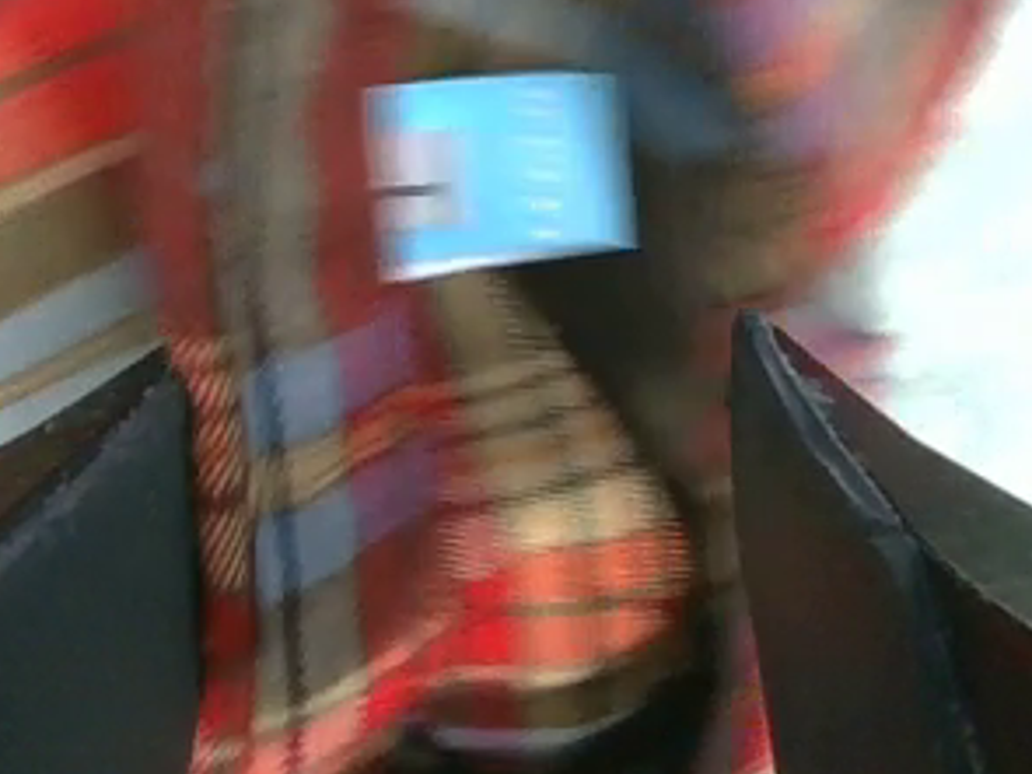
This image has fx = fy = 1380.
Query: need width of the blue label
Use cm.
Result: 3.0cm
